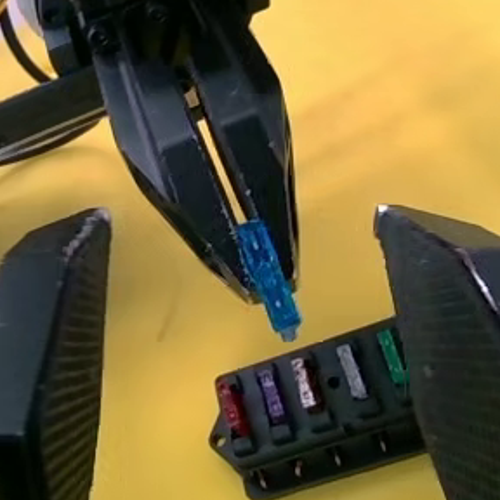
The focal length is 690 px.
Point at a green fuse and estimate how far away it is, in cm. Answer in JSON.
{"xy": [389, 358], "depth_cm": 24.2}
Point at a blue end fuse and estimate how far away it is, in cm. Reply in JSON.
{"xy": [259, 254], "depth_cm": 10.6}
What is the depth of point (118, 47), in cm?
15.0
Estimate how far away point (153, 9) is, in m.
0.149
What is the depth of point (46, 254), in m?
0.078
